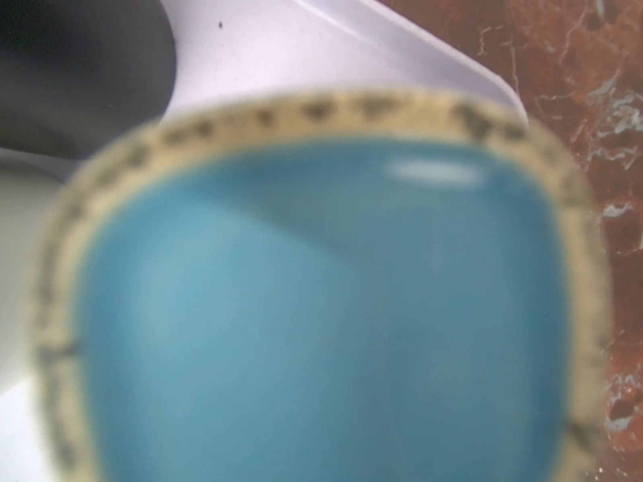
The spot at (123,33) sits 0.08 metres from the camera.
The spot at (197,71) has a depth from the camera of 0.11 metres.
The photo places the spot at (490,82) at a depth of 0.11 metres.
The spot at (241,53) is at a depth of 0.11 metres.
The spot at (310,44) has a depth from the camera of 0.12 metres.
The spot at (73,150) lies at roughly 0.10 metres from the camera.
